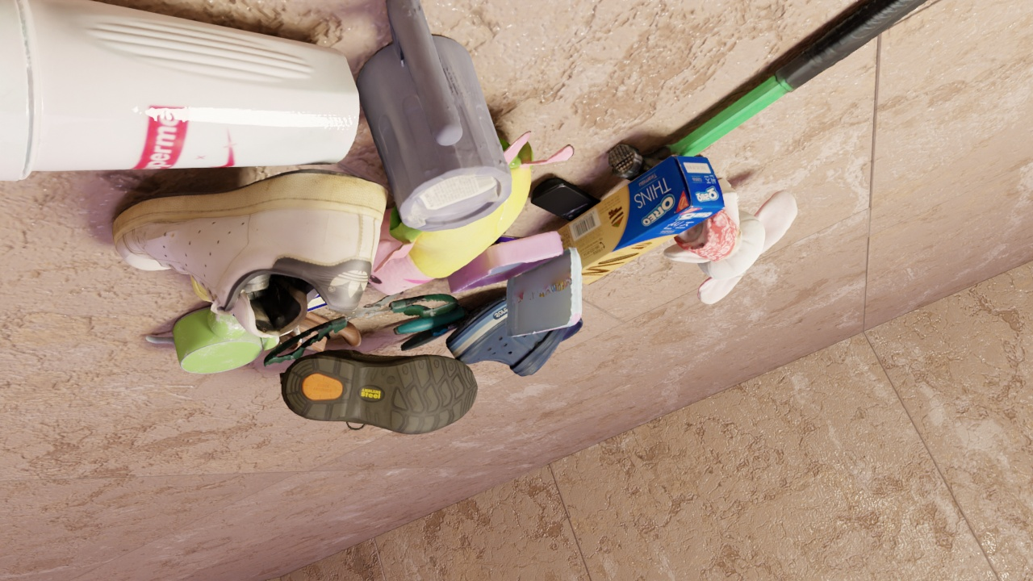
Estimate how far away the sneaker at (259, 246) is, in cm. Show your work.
Edges: (118, 253), (387, 201)
Actual size across the line of sight ≈ 19.2 cm
Apparent size = √((387 − 118)² + (253 − 201)²) = 274 px
Focal length ≈ 740 px
Distance = focal length × actual size ÷ apparent size = 740 × 19.2 ÷ 274 = 51.9 cm
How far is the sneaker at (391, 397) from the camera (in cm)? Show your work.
Edges: (281, 386), (476, 397)
Actual size across the line of sight ≈ 23.9 cm
Apparent size = √((476 − 281)² + (397 − 386)²) = 195 px
Distance = focal length × actual size ÷ apparent size = 740 × 23.9 ÷ 195 = 90.7 cm
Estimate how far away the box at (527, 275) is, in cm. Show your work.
Edges: (448, 284), (582, 284)
Actual size across the line of sight ≈ 13.8 cm
Apparent size = 582 − 448 = 134 px
Distance = focal length × actual size ÷ apparent size = 740 × 13.8 ÷ 134 = 76.2 cm
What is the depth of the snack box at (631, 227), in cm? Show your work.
Edges: (564, 245), (711, 165)
Actual size across the line of sight ≈ 17.1 cm
Apparent size = √((711 − 564)² + (245 − 165)²) = 167 px
Distance = focal length × actual size ÷ apparent size = 740 × 17.1 ÷ 167 = 75.8 cm
